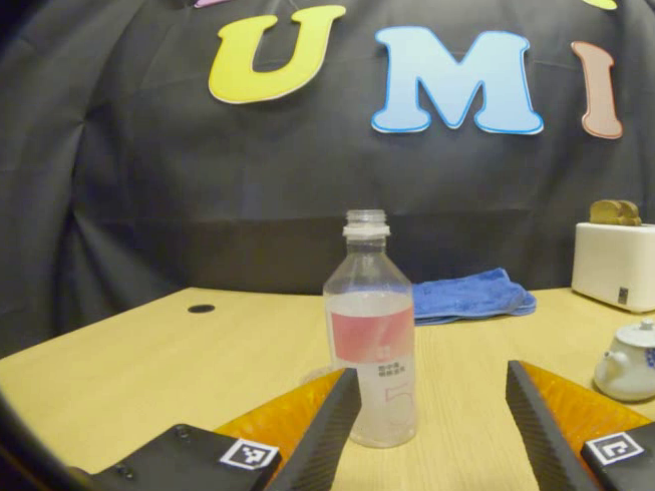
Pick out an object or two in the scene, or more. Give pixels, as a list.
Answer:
- upright water bottle (372, 335)

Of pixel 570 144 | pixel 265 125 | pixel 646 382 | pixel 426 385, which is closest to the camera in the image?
pixel 646 382

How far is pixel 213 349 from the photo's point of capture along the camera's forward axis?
17.17 inches

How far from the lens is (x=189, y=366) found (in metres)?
0.378

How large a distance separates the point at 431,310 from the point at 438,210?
0.761 ft

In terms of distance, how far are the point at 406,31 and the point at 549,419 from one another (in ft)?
2.630

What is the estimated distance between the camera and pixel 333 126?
0.637 metres

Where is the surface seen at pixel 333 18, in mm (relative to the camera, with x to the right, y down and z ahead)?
(-39, -626, 612)

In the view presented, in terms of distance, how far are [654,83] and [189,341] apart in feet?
4.135

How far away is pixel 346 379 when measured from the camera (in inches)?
5.32

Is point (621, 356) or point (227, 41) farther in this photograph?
point (227, 41)

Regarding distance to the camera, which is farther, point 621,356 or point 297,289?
point 297,289

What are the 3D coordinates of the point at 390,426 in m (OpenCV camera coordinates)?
(0.036, 0.157, 0.206)

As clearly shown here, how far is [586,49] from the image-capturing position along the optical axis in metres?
0.460

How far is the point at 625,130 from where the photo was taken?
1.521 ft

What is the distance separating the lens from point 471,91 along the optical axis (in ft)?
1.794

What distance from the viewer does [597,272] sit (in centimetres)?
43.9

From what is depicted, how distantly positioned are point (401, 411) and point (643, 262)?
18.24 inches
